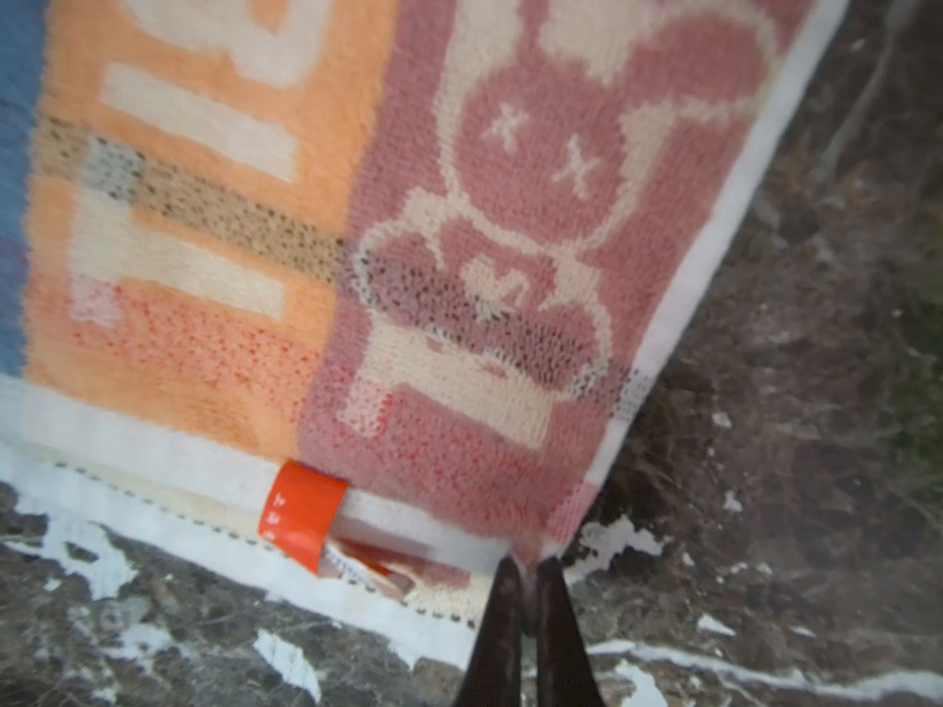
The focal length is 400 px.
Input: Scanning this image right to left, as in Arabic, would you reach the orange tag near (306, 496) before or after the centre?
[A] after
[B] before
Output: [A] after
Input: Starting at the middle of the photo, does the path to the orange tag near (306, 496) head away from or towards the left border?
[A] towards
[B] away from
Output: [A] towards
